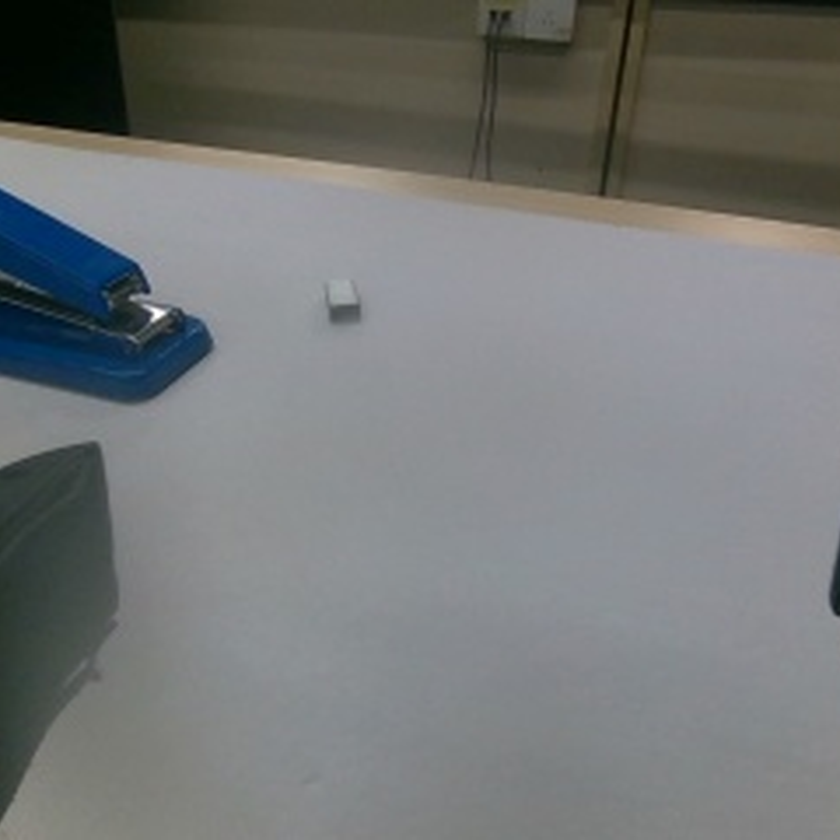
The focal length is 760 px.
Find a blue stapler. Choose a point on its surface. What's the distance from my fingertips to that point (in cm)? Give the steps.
Where the fingertips would meet: pixel (461, 463), depth ≈ 11.2 cm
Blue stapler: pixel (22, 306), depth ≈ 27.9 cm
Ahead = object depth − fingertip depth = 27.9 − 11.2 = 16.7 cm
Right of the fingertips ≈ -14.8 cm
Down from the fingertips ≈ -4.8 cm
Total distance = √(ahead² + right² + down²) = √(16.7² + (-14.8)² + (-4.8)²) = 22.8 cm
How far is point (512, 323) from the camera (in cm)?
31.1
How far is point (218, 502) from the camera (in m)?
0.224
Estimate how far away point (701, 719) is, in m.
0.166
